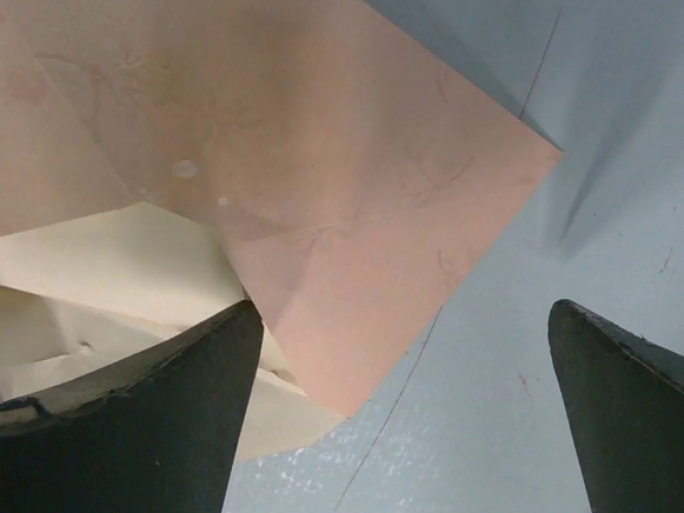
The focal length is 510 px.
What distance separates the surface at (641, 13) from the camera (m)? 0.119 m
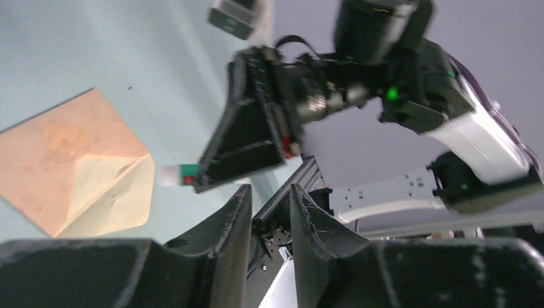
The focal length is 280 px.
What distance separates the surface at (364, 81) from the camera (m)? 0.258 m
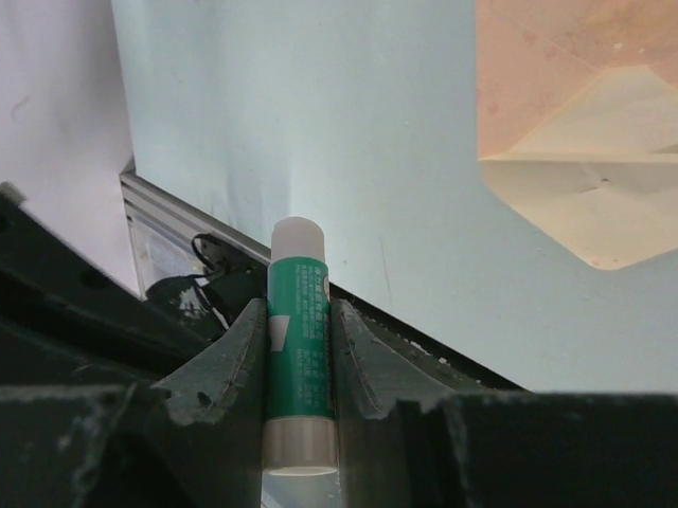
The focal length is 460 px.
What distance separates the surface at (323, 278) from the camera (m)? 0.142 m
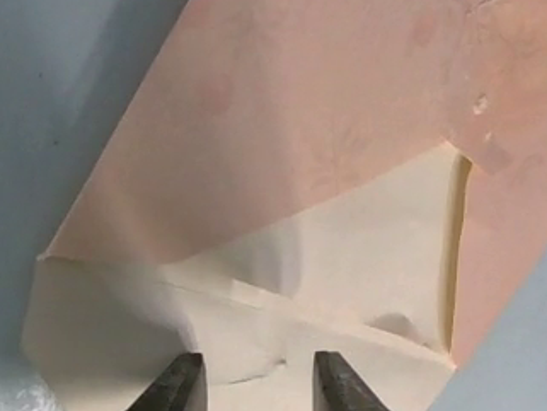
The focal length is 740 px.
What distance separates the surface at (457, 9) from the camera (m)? 0.148 m
